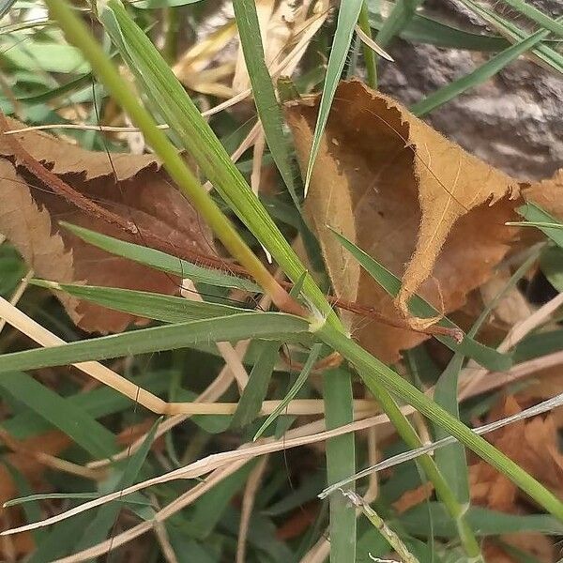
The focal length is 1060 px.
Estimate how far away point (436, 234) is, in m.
0.167
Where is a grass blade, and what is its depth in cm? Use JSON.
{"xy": [143, 302], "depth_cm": 14.4}
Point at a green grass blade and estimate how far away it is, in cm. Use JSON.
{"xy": [450, 397], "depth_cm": 17.9}
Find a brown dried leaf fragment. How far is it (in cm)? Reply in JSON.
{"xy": [401, 208], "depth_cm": 18.0}
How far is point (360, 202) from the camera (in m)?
0.181
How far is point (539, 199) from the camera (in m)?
0.179
